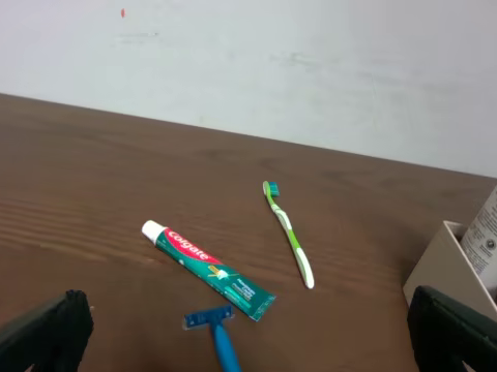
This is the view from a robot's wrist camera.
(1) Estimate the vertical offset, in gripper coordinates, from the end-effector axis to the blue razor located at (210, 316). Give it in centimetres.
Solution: 15 cm down
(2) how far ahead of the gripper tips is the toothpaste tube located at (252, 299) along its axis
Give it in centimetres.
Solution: 15 cm
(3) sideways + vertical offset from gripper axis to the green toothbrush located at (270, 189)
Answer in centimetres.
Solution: 4 cm to the right, then 13 cm down
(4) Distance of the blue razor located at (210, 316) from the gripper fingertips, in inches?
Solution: 8 in
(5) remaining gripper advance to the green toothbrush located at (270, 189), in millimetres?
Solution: 332 mm
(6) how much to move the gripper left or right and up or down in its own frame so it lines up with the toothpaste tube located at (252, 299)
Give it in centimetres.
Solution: 1 cm to the right, then 14 cm down
